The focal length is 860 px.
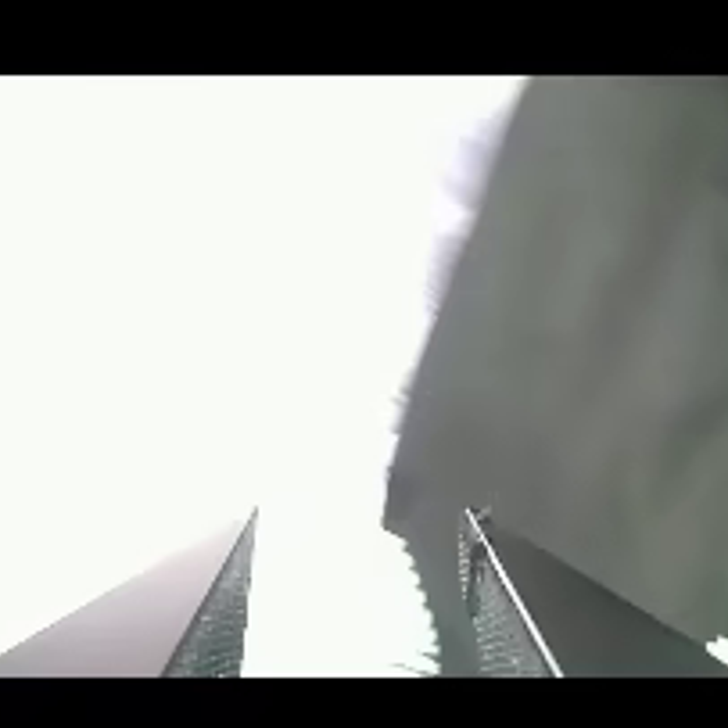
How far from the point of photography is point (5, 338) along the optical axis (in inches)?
12.48

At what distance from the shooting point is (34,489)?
0.325m

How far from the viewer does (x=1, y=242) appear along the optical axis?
0.314m

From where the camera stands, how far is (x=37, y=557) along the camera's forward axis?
327 millimetres

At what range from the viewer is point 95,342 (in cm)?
32.7
